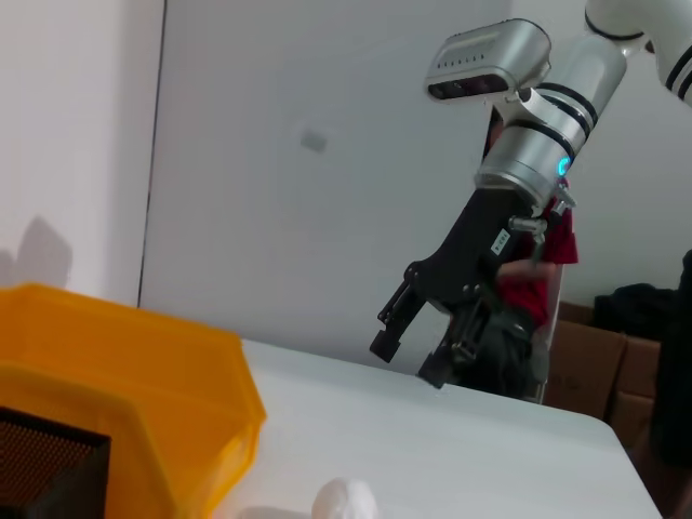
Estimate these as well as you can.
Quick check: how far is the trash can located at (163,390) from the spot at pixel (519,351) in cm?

~153.0 cm.

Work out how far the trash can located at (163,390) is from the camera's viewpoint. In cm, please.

~50.9 cm.

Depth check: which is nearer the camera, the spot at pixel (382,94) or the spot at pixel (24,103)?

The spot at pixel (24,103).

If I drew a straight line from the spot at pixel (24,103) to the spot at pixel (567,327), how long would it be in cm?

~235.3 cm.

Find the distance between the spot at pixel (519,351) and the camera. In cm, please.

~188.6 cm.

